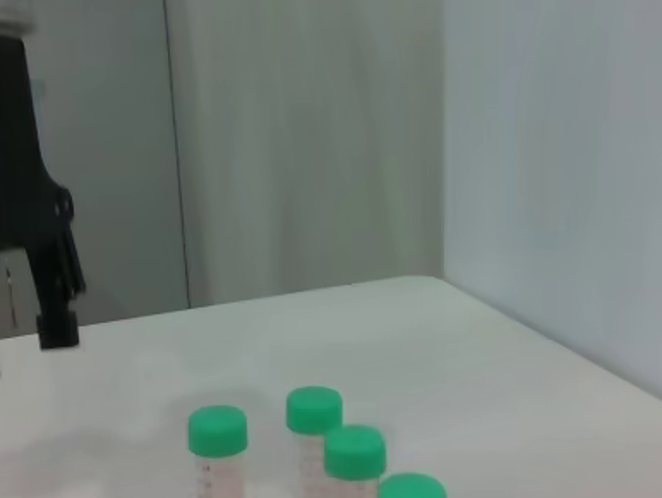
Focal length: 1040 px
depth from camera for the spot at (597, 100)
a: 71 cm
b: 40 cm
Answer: a
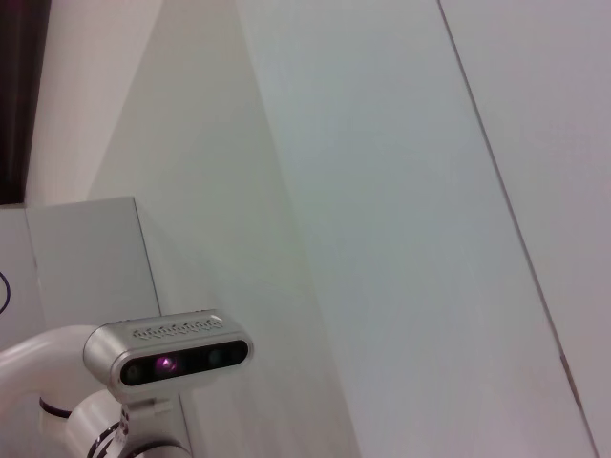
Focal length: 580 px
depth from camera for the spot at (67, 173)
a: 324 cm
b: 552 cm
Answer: a
